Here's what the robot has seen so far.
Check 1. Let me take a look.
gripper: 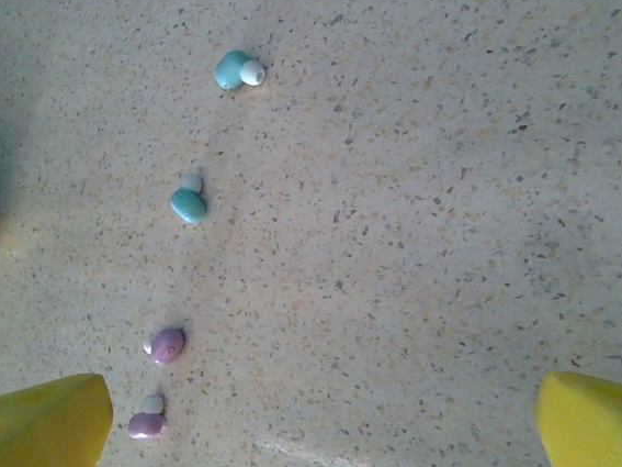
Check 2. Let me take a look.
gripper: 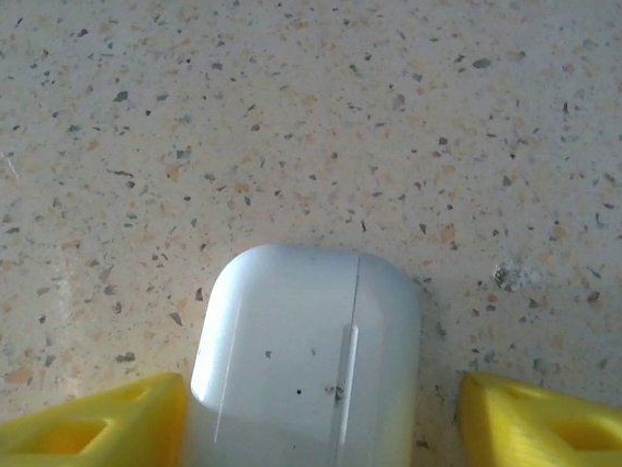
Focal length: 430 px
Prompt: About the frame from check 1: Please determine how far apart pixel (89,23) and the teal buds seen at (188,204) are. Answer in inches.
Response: Somewhere around 6.9in.

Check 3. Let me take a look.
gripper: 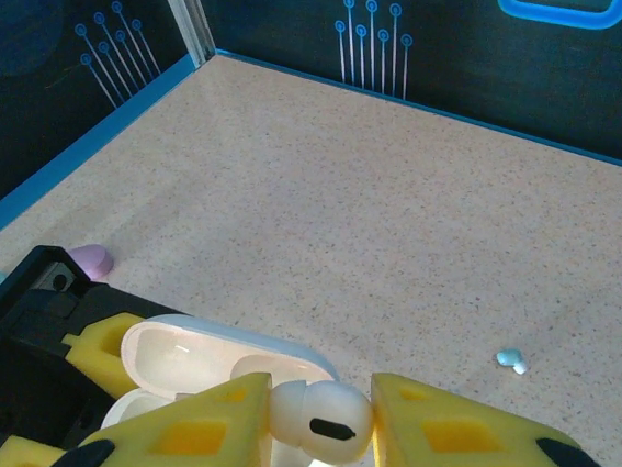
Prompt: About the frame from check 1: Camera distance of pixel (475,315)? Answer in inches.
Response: About 6.8in.

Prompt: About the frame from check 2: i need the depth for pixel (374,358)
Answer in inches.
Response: Maybe 3.0in.

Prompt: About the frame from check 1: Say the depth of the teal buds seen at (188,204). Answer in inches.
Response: It's 9.2in away.

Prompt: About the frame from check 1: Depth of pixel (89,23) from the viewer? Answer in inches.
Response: It's about 11.9in away.

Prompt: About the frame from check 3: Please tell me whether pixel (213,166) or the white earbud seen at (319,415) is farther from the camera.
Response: Pixel (213,166), it's more distant.

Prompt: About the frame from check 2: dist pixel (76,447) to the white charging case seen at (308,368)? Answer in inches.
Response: 1.6in or so.

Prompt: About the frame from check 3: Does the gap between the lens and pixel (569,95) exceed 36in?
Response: No.

